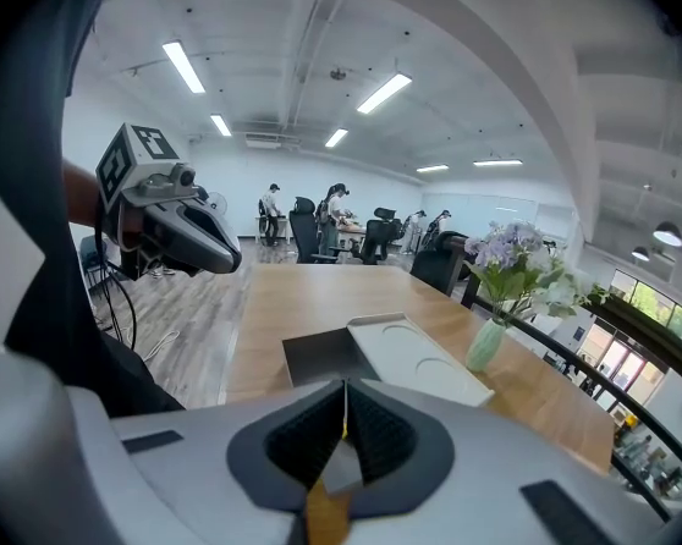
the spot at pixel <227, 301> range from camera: 190.8 centimeters.
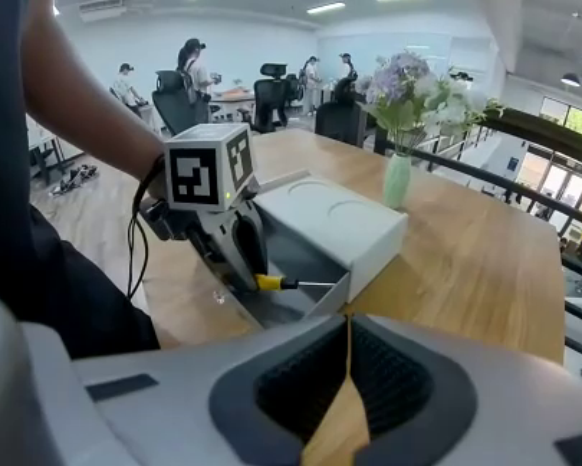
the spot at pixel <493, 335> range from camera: 20.3 centimeters.
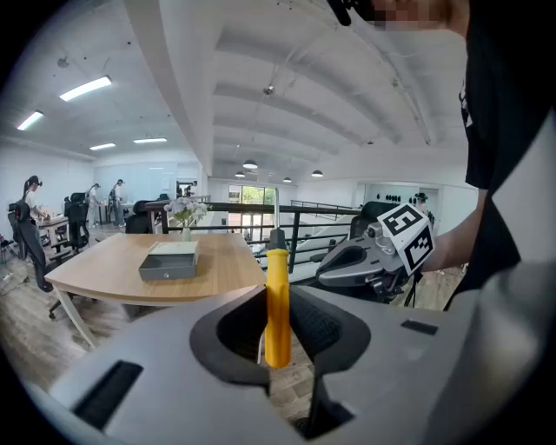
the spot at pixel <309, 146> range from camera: 517.4 centimeters.
